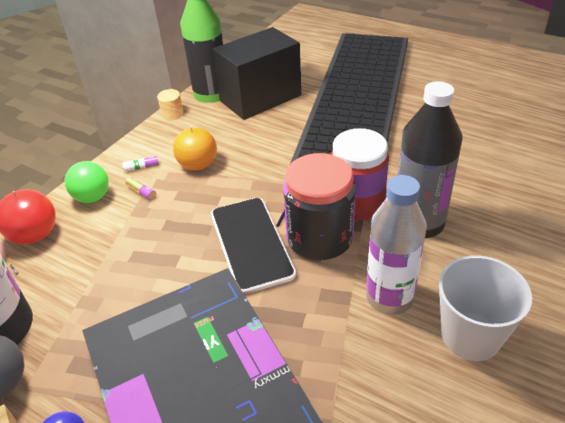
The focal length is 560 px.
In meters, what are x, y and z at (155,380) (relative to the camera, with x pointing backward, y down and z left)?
(-0.546, 0.163, 0.122)

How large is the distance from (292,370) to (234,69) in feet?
1.567

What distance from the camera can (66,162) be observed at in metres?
2.236

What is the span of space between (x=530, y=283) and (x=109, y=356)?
1.534ft

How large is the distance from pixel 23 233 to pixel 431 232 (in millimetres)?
501

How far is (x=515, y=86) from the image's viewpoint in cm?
94.3

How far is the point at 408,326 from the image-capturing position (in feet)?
1.988

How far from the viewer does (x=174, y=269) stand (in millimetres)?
682

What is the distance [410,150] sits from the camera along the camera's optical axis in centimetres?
62.1

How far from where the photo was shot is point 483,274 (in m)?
0.578

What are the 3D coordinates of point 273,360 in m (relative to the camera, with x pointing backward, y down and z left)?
(-0.555, 0.146, 0.009)

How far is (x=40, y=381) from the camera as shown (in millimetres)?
582

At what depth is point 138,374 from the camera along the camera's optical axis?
1.812 ft

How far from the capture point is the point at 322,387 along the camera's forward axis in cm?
56.0

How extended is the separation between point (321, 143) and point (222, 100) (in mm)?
217

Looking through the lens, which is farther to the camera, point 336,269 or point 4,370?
point 336,269

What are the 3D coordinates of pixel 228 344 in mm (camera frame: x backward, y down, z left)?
(-571, 135, 55)

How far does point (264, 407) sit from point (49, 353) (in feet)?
0.814

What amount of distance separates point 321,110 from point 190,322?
43.7 centimetres
